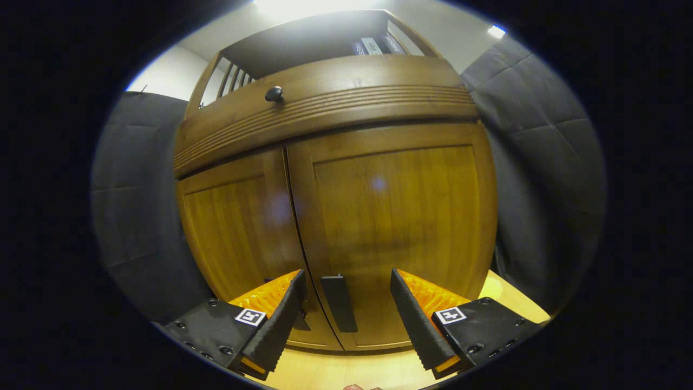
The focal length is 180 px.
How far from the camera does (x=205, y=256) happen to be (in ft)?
0.818

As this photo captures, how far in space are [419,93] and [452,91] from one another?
0.194ft

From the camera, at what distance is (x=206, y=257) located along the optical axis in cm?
25.0

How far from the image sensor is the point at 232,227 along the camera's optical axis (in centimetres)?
23.0

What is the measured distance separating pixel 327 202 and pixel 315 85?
0.188 meters

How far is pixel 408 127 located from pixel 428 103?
2.17 inches

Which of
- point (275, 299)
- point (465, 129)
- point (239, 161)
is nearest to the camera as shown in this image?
point (275, 299)

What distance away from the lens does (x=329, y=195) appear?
206 mm

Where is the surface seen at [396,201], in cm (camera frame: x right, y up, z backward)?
(5.7, -0.3, -19.8)

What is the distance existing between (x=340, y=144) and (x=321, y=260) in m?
0.171

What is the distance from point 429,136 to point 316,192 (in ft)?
0.528

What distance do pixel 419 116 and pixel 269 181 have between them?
0.220 m

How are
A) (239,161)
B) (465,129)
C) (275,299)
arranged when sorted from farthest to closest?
(239,161)
(465,129)
(275,299)

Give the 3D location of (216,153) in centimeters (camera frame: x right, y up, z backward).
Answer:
(-21.8, 8.6, -21.9)

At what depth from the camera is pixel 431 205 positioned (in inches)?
7.64

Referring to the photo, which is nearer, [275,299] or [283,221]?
[275,299]

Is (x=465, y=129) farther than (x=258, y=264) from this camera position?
No

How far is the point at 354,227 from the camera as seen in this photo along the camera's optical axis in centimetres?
20.8

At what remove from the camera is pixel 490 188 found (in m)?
0.179

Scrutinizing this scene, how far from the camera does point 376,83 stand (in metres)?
0.183

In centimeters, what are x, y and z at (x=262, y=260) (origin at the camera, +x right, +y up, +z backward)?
(-13.3, -11.0, -23.3)

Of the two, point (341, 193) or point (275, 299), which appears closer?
point (275, 299)

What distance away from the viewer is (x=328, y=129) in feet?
0.670
